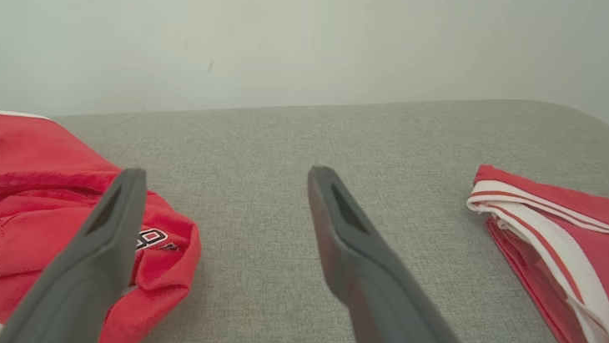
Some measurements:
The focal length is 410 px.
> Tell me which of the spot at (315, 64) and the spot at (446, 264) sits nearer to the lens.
spot at (446, 264)
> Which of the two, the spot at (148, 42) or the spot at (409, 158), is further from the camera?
spot at (148, 42)
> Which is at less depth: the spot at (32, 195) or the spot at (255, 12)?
spot at (32, 195)
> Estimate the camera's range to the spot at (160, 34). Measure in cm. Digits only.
54.6
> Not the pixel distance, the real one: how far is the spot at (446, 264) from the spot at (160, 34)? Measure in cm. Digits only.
47.0
